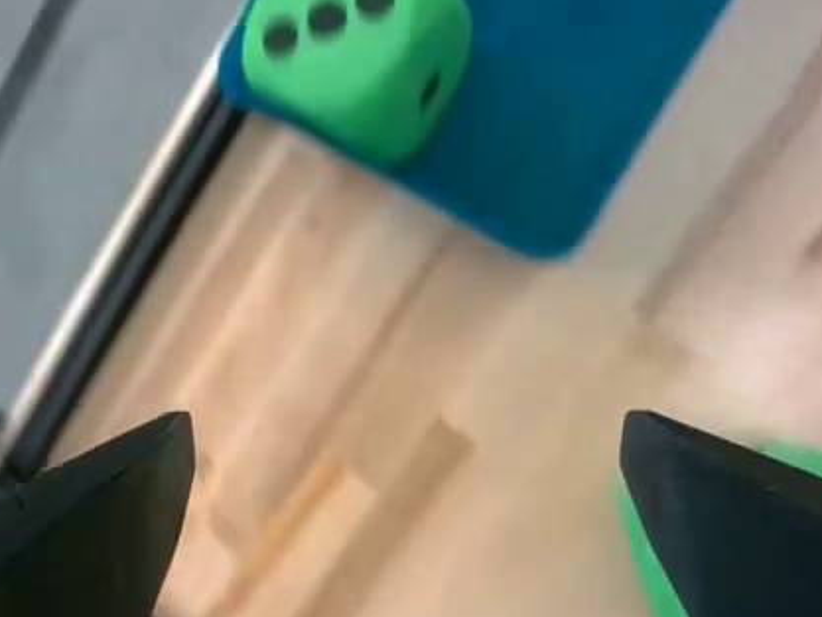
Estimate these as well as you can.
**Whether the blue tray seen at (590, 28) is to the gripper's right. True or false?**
True

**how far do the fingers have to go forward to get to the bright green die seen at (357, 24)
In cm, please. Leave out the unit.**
19

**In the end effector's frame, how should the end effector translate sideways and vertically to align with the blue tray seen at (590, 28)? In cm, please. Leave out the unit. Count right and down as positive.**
10, -8

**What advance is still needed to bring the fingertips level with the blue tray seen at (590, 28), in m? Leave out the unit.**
0.24

